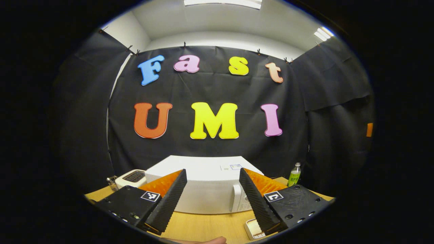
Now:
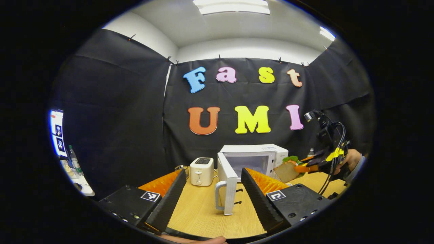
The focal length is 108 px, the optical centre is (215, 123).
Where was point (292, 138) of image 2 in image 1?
[268, 146]
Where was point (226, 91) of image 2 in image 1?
[184, 83]
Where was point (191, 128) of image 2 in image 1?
[136, 129]
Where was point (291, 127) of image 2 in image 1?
[267, 132]
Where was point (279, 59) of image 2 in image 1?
[258, 50]
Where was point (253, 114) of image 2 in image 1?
[215, 113]
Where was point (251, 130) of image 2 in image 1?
[212, 136]
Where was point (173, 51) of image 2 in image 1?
[142, 43]
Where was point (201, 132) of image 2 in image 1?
[147, 135]
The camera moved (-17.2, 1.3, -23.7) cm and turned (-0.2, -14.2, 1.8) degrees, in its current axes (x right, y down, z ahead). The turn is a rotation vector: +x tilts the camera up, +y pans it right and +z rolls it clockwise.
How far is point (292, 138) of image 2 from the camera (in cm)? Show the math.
In image 1: (268, 146)
Lens distortion: too large to triangulate
Depth by eye: about 83.9 cm
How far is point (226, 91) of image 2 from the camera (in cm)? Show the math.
In image 1: (184, 83)
Lens distortion: too large to triangulate
Depth by eye: about 101.1 cm
